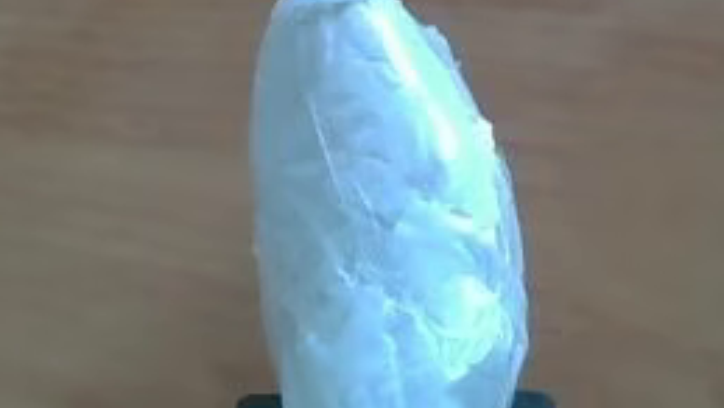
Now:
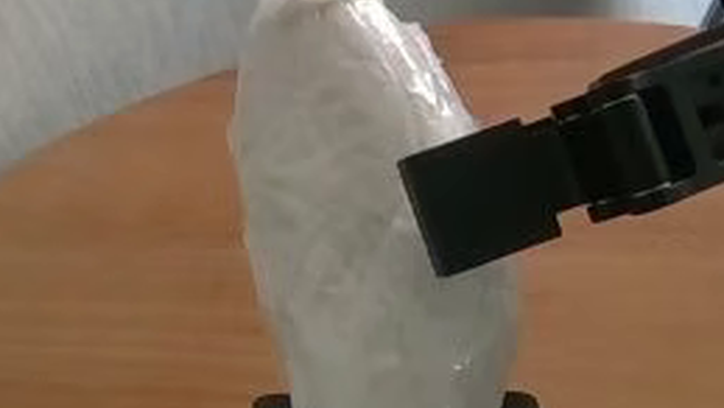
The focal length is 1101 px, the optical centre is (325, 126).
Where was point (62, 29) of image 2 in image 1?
out of view
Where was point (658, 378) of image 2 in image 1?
out of view
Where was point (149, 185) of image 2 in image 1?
out of view
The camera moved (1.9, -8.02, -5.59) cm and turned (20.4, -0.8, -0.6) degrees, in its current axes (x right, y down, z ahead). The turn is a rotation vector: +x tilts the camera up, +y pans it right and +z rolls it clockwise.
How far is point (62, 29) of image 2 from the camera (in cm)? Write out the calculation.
Same point in image 1: out of view, so can't triangulate
Depth by eye: about 61.1 cm
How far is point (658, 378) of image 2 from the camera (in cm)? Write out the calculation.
Same point in image 1: out of view, so can't triangulate
Depth by eye: about 35.2 cm
